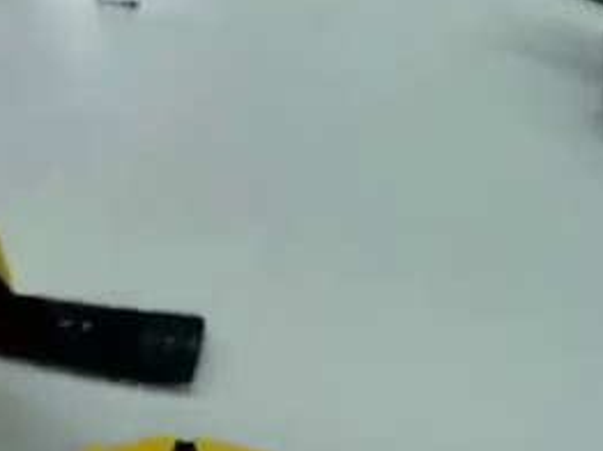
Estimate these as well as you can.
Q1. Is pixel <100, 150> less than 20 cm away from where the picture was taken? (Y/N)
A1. N

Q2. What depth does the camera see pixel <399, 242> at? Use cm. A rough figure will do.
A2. 30 cm

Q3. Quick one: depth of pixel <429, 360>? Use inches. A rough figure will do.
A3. 10 in

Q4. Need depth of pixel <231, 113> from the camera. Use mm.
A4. 407 mm

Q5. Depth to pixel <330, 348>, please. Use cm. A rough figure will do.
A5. 25 cm

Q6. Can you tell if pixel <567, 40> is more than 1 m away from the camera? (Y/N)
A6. N

